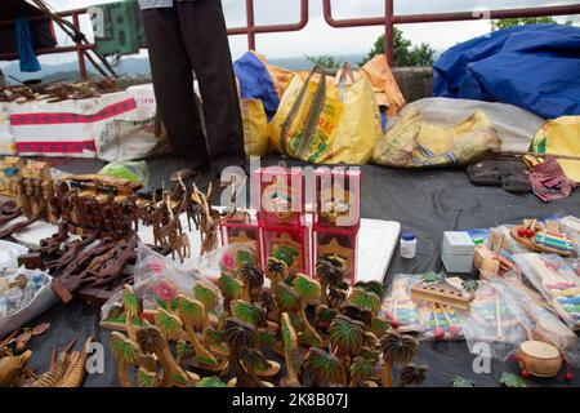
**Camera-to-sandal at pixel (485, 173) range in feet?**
10 feet

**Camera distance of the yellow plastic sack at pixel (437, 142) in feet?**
11 feet

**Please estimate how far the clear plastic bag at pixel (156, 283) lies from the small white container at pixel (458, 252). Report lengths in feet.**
3 feet

